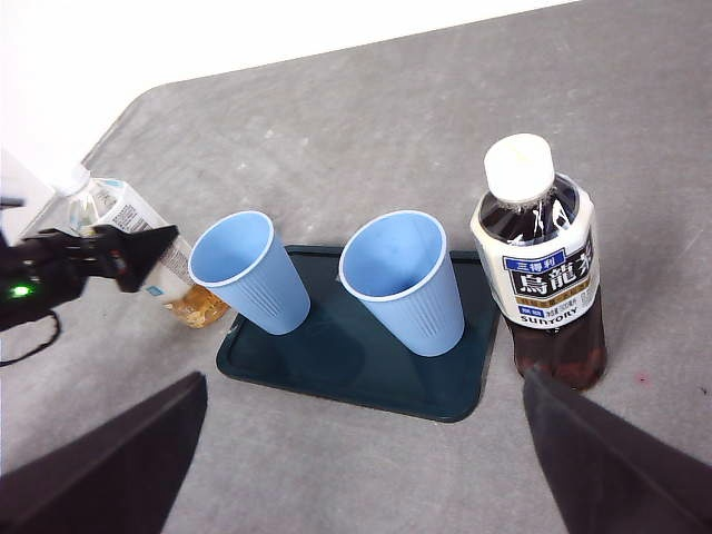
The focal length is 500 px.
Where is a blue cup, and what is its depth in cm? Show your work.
Position in the image: (394, 264)
Opposite edges: (363, 227), (463, 324)
Apparent size = sqrt((463 - 363)^2 + (324 - 227)^2) = 139 px
True size ≈ 11.3 cm
Depth = focal length * true size / apparent size = 500 * 11.3 / 139 = 40.6 cm
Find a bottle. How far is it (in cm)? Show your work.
Position in the image: (532, 225)
Opposite edges: (484, 267), (597, 257)
Apparent size = sqrt((597 - 484)^2 + (267 - 257)^2) = 113 px
True size ≈ 5.9 cm
Depth = focal length * true size / apparent size = 500 * 5.9 / 113 = 26.1 cm
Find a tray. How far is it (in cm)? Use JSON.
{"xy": [342, 356], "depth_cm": 45.1}
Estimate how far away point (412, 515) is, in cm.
35.3
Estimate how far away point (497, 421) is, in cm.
37.2
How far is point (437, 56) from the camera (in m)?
0.698
